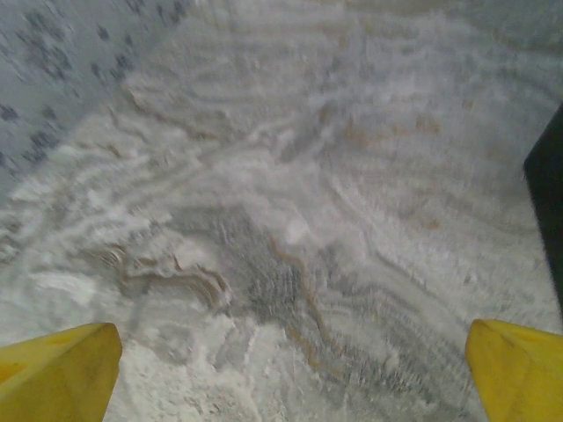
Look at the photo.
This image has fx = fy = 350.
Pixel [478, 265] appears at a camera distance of 154 mm.
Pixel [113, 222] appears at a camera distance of 190 mm.
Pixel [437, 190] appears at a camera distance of 181 mm.
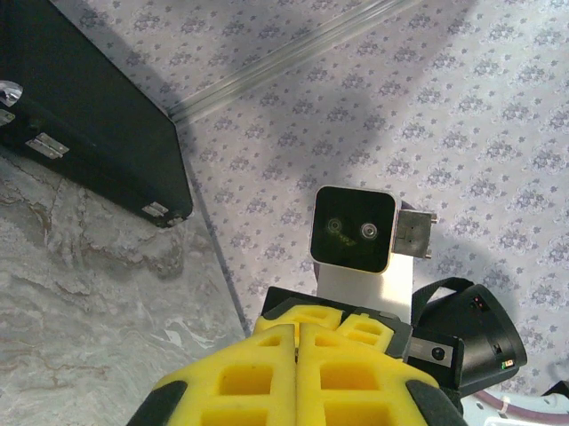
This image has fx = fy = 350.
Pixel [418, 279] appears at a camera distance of 707 mm.
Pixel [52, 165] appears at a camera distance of 373 mm.
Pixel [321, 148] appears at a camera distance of 803 mm.
